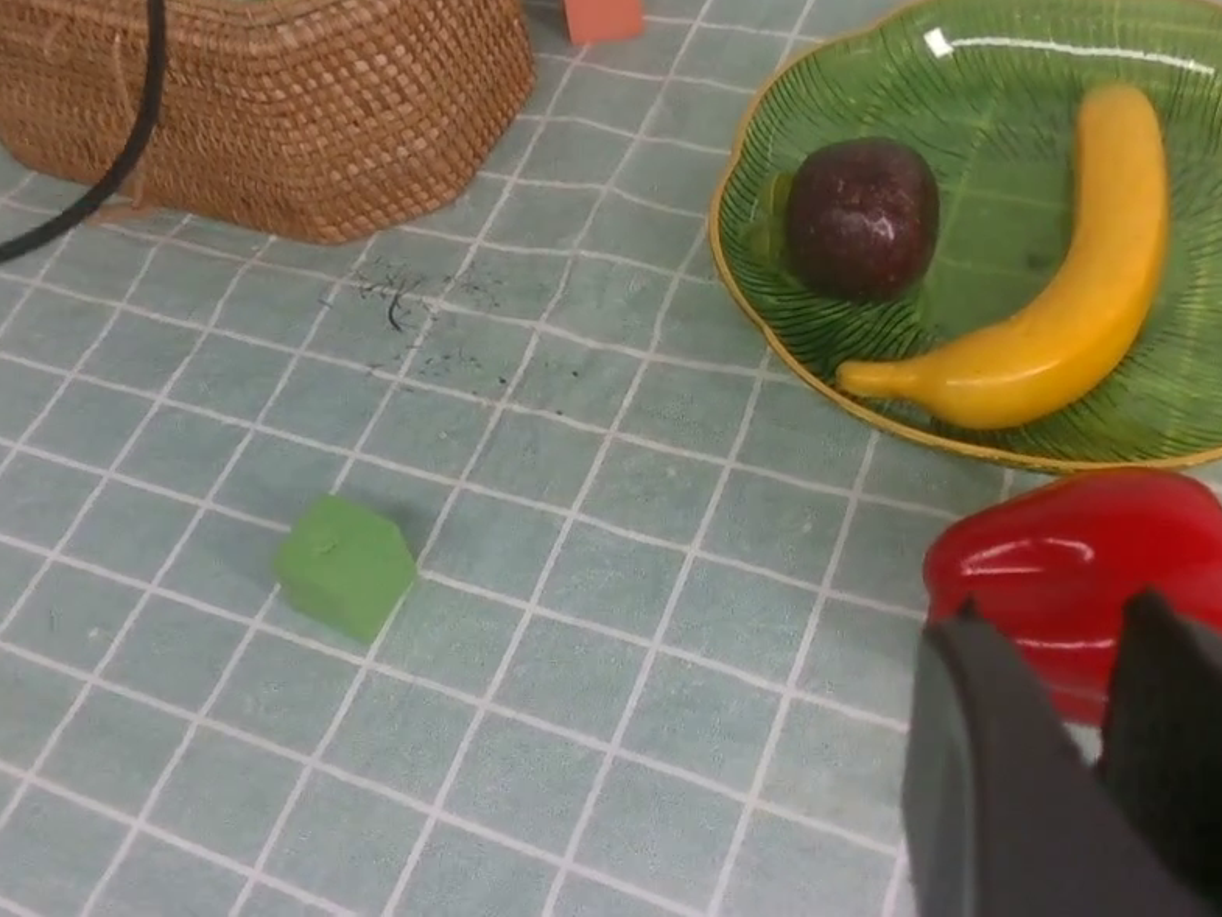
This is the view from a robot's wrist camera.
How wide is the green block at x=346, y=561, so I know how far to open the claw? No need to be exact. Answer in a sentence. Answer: It's about 5 cm across.
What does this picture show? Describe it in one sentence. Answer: A dark gripper is near a shiny red pepper on a pale green checked cloth, with a green block, a woven basket, and a green plate holding a banana and a dark purple fruit nearby.
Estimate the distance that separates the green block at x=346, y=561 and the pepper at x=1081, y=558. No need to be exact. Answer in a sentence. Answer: They're about 24 cm apart.
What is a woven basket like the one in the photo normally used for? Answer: Holding or carrying things
